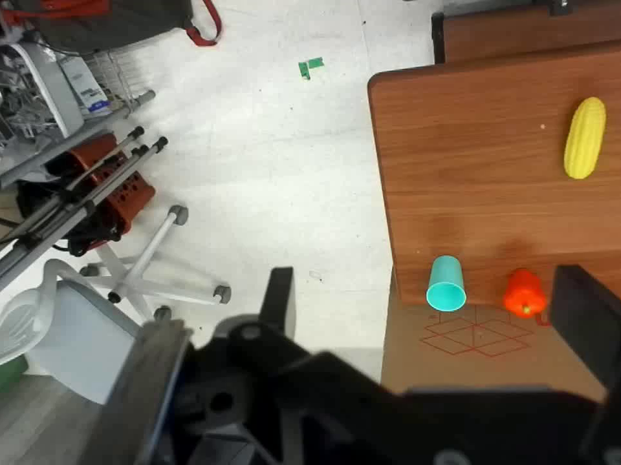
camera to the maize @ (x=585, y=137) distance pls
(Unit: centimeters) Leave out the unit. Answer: 51.1
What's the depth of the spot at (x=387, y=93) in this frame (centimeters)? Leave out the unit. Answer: 55.7
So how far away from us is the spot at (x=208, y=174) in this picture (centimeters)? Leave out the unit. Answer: 169.7
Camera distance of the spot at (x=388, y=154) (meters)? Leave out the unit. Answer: 0.603
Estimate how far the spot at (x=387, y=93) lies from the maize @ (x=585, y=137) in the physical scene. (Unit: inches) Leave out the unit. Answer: 8.9
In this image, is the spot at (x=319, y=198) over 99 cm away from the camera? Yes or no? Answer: yes
